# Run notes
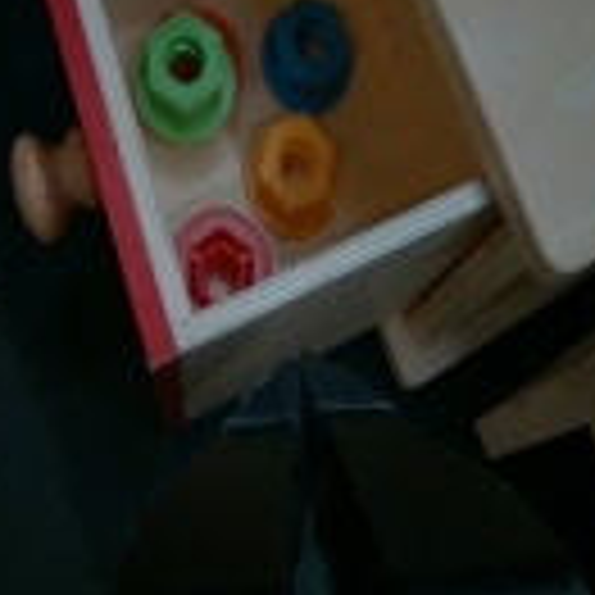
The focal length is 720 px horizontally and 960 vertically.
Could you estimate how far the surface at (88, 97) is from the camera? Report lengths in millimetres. ~158 mm.
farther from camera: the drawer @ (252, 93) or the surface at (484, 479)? The drawer @ (252, 93).
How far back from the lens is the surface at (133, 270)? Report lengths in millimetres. ~151 mm.
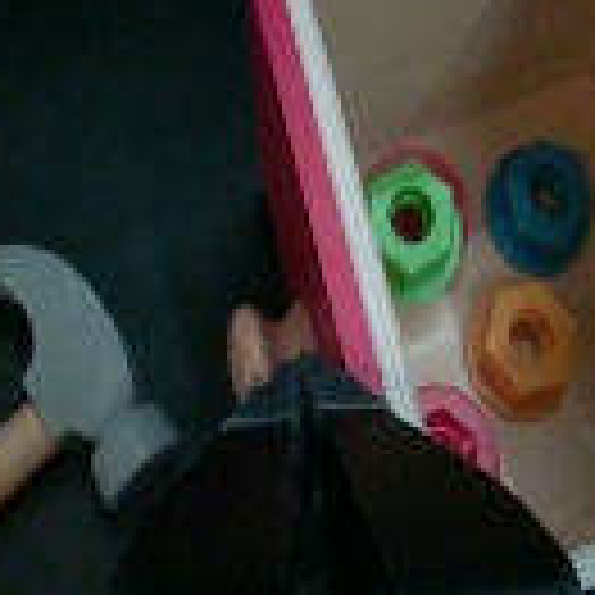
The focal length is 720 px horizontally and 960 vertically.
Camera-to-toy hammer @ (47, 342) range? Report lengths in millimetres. ~205 mm.
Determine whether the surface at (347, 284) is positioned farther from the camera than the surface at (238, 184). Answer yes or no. No.
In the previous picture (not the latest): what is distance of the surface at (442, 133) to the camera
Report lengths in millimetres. ~251 mm.
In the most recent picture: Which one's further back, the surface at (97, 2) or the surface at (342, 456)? The surface at (97, 2).
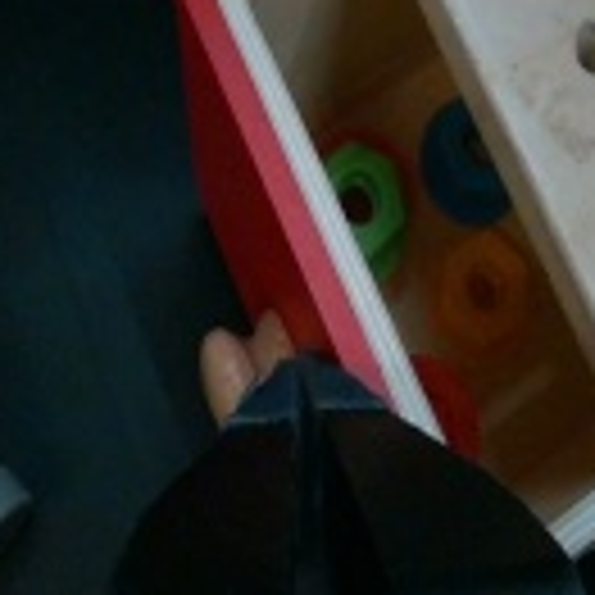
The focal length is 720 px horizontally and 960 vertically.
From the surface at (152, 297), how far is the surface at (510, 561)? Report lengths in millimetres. ~165 mm.
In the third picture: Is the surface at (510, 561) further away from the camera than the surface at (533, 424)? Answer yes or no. No.
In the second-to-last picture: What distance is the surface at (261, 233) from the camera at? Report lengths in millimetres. ~237 mm.
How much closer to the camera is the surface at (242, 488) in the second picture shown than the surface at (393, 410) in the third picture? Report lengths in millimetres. 23 mm.
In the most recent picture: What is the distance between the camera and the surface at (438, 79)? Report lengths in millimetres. ~231 mm.
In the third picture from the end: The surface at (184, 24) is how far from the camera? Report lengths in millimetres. ~230 mm.
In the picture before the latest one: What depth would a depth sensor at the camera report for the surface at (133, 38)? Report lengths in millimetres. ~252 mm.
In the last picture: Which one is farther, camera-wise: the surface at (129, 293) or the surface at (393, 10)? The surface at (129, 293).
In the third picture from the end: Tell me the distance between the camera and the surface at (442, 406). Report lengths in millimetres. ~252 mm.
